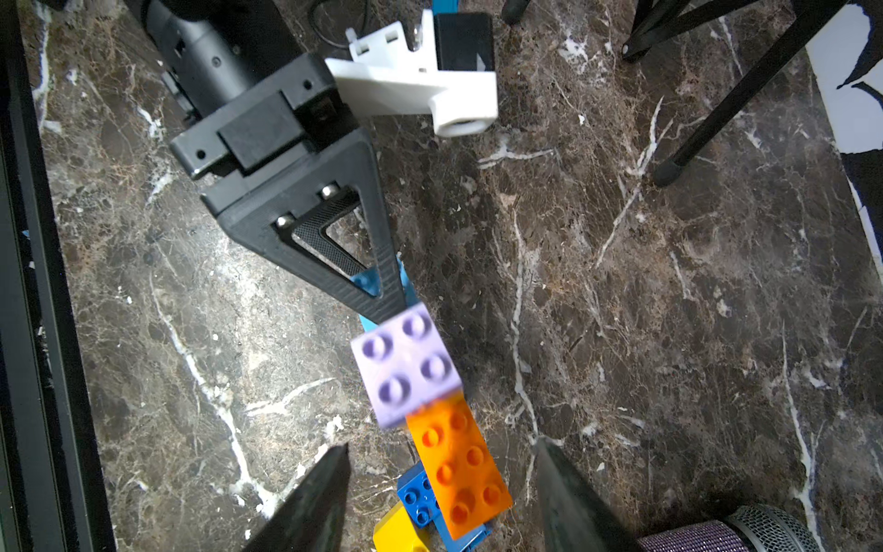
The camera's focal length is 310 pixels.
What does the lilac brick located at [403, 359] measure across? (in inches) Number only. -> 1.5
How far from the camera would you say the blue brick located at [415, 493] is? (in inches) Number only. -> 9.2
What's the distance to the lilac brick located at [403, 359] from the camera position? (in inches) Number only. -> 5.6
